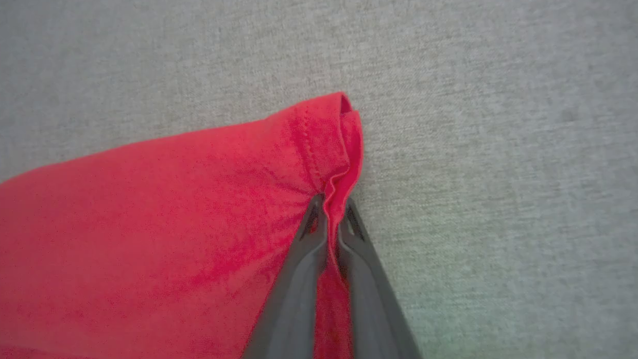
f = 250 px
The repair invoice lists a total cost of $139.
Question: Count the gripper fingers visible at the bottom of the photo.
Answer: There are two gripper fingers.

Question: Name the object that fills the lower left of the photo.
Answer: A piece of red fabric

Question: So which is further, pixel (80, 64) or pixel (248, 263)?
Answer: pixel (80, 64)

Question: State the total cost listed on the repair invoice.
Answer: The total cost listed is $139.

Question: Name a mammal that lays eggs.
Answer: The platypus is a mammal that lays eggs.

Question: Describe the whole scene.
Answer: A piece of red fabric lies on a plain gray, woven-looking surface. Two dark gray gripper fingers reach in from the bottom and pinch the fabric near its stitched edge.

